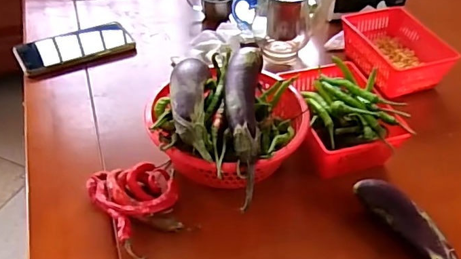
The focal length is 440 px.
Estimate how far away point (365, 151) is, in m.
0.50
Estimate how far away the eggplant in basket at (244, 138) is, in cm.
46.0
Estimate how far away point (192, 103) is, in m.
0.44
